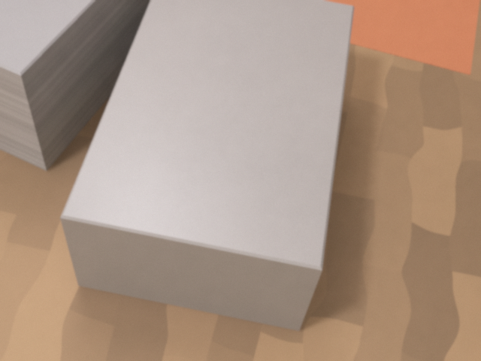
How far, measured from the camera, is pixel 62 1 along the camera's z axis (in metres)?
0.257

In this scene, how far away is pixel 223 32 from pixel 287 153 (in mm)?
65

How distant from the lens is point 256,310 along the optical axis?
23.9 centimetres

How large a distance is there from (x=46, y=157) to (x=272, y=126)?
3.93 inches

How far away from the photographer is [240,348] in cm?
24.1

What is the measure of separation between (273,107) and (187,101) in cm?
3.2

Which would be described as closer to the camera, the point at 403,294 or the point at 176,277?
the point at 176,277

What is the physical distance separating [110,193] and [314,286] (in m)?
0.074

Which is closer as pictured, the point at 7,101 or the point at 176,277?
the point at 176,277

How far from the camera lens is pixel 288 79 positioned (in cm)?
25.4

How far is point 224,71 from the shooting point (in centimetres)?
25.4

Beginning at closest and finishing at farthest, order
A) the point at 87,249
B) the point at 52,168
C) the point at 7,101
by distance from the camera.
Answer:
1. the point at 87,249
2. the point at 7,101
3. the point at 52,168

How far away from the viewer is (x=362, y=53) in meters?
0.339

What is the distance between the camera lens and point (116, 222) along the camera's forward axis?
0.210m

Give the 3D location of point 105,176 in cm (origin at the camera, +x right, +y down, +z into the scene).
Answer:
(-4.5, -0.1, 22.0)

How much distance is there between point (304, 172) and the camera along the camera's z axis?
0.228 metres

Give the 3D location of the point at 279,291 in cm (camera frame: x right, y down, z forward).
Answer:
(1.3, 3.8, 22.3)

